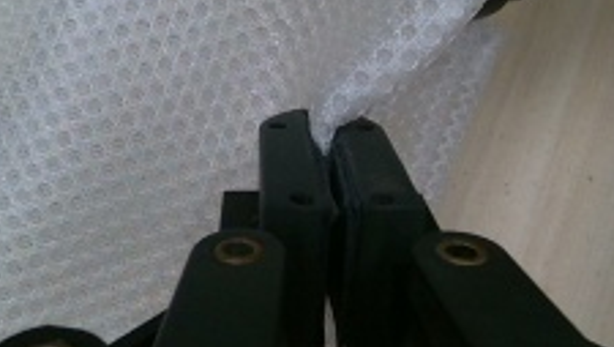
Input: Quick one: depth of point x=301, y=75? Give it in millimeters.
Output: 125 mm
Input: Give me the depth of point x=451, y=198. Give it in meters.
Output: 0.15 m
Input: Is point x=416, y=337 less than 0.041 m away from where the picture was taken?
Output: no
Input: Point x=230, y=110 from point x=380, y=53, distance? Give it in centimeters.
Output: 5 cm
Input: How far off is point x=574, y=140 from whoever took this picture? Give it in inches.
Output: 6 in
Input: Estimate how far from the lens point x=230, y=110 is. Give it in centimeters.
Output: 14 cm
